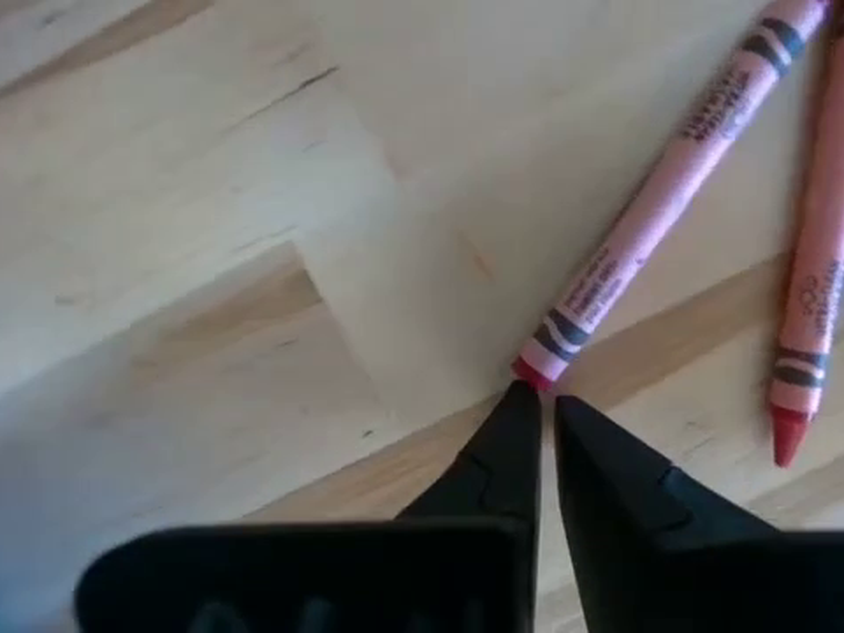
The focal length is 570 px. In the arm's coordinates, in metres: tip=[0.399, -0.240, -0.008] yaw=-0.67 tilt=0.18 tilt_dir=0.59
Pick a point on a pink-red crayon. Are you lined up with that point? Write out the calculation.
Pink-red crayon: at (663, 203)
Going straight down, the gripper lands at: (560, 413)
Gap right in the picture: about 0.017 m
Gap up in the picture: about 0.040 m
Picture right, in the arm's axes = (cos(yaw), sin(yaw)) = (cos(-0.67), sin(-0.67)) = (0.784, -0.621)
Picture up, in the arm's axes = (-sin(yaw), cos(yaw)) = (0.621, 0.784)
Move = gap right * picture right + gap up * picture up = 0.017 * (0.784, -0.621) + 0.040 * (0.621, 0.784) = (0.038, 0.021) m
Goal = tip + move = (0.399, -0.240) + (0.038, 0.021) = (0.437, -0.219) m
Length of the move = sqrt(0.038^2 + 0.021^2) = 0.043 m
Lined up (within 0.02 m)? 0.043 >= 0.02, so no
